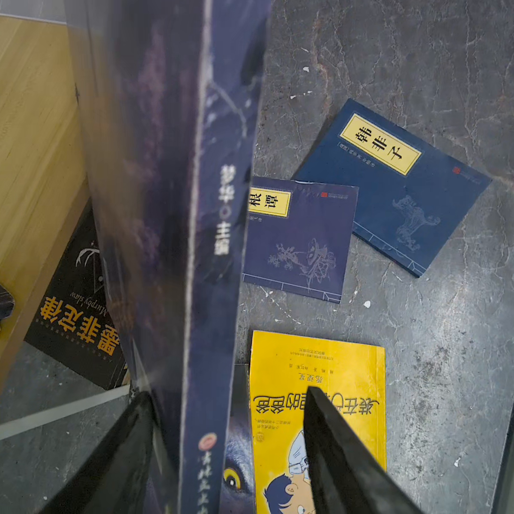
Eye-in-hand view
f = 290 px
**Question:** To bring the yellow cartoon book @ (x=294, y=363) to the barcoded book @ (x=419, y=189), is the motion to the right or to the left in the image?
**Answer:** Right

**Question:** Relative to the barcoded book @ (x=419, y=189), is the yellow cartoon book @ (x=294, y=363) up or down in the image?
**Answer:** Down

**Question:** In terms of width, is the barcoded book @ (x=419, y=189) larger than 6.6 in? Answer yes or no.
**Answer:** No

